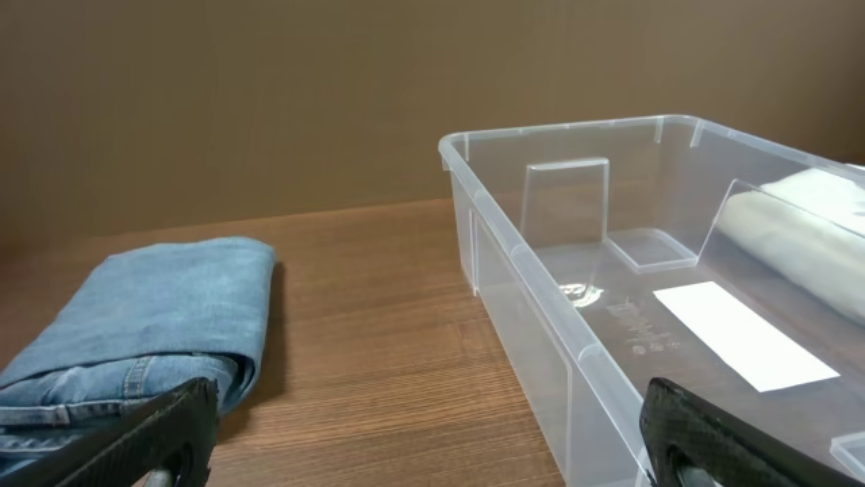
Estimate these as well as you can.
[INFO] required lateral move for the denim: left
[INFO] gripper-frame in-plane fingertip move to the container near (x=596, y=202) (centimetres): right by 17 and down by 10
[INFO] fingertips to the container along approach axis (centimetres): 38
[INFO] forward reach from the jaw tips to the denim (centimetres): 20
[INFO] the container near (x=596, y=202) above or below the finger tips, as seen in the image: above
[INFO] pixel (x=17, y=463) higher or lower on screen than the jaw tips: lower
